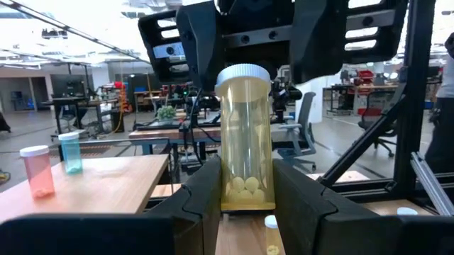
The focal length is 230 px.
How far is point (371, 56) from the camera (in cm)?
17.0
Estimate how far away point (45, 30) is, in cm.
445.9
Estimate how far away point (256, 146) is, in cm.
10.8
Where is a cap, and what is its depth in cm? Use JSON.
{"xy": [35, 151], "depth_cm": 26.5}
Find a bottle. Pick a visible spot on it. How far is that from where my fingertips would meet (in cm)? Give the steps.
Where the fingertips would meet: pixel (249, 169), depth ≈ 11.0 cm
Bottle: pixel (243, 86), depth ≈ 11.7 cm
Ahead = object depth − fingertip depth = 11.7 − 11.0 = 0.7 cm
Right of the fingertips ≈ -0.2 cm
Down from the fingertips ≈ -4.1 cm
Distance = √(ahead² + right² + down²) = √(0.7² + (-0.2)² + (-4.1)²) = 4.2 cm
